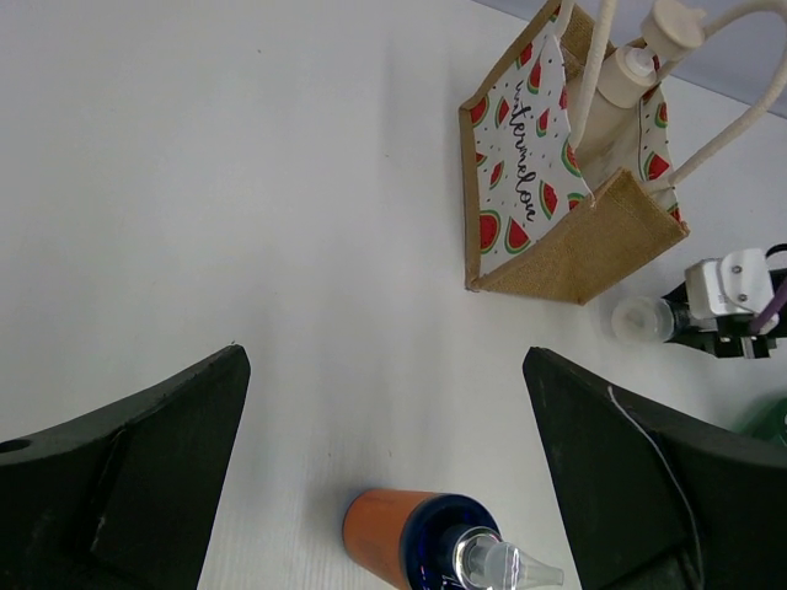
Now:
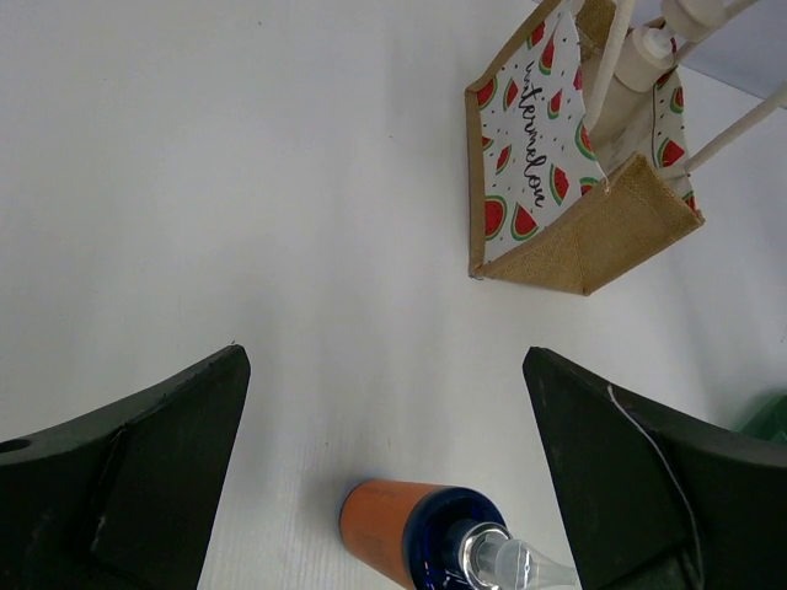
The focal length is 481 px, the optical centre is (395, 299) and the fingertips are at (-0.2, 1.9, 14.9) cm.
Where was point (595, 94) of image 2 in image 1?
[578, 114]
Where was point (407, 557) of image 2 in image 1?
[404, 562]
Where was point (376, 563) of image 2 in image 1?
[377, 569]
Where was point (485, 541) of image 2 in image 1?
[476, 545]
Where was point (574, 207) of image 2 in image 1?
[563, 221]
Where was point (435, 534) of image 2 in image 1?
[430, 538]
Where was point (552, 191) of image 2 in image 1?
[542, 206]
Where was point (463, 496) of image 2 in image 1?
[458, 502]
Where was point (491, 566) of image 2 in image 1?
[481, 568]
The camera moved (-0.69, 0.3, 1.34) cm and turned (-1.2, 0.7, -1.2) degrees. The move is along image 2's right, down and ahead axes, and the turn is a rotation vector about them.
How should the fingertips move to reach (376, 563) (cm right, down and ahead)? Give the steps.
Match in image 1: (377, 569)
Lens distortion: small, but there's too little parallax to triangulate reliably
Depth: about 26.9 cm
Right of the camera = (x - centre x) * depth / focal length = (376 - 395) * 26.9 / 481 = -1.1 cm
Down from the camera = (y - centre y) * depth / focal length = (563 - 299) * 26.9 / 481 = 14.8 cm
Offset = (right, down, depth) - fingertips = (-1.1, 14.8, 26.9) - (-0.2, 1.9, 14.9) = (-0.9, 12.9, 12.0) cm
Between the fingers? no
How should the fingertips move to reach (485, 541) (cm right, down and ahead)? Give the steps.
Match in image 1: (476, 545)
Lens distortion: small
Corrected for the turn = (476, 545) rotated by (1.2, -0.7, 1.2) degrees = (464, 534)
Disparity in x = 464 - 485 = -21 px
Pixels from centre = 464 - 395 = 69 px
Depth = (focal length * move right - pixels from centre * move ahead) / disparity = (481 * (-0.69) - 69 * 1.34) / (-21) = (-331.89 - 92.46) / (-21) = -424.35 / (-21) = 20.2 cm
Right of the camera = (x - centre x) * depth / focal length = (485 - 395) * 20.2 / 481 = 3.8 cm
Down from the camera = (y - centre y) * depth / focal length = (541 - 299) * 20.2 / 481 = 10.2 cm
Offset = (right, down, depth) - fingertips = (3.8, 10.2, 20.2) - (-0.2, 1.9, 14.9) = (4.0, 8.3, 5.3) cm
Between the fingers? no
